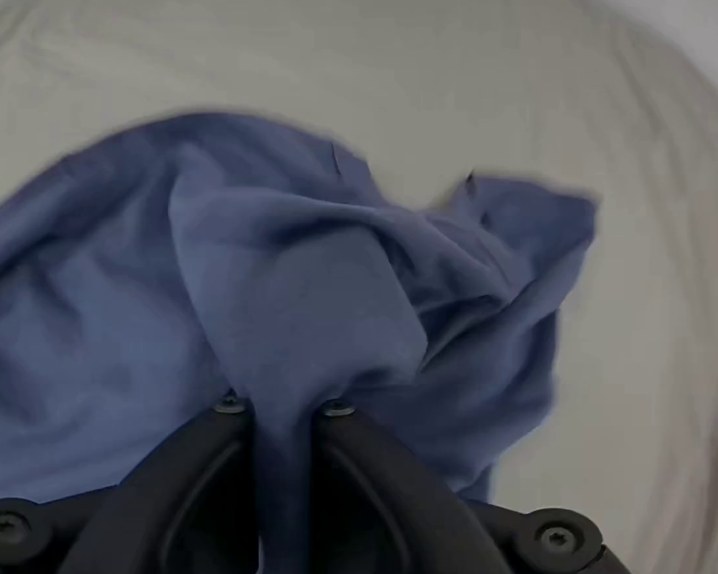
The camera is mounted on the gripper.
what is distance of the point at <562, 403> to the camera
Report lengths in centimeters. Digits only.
17.1

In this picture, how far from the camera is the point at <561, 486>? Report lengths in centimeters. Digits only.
15.6

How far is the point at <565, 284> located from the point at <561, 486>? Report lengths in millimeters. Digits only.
103

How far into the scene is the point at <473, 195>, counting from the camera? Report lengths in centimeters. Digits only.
19.1

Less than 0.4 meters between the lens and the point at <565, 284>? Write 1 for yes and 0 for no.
1

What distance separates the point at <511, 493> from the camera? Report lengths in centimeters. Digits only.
15.1

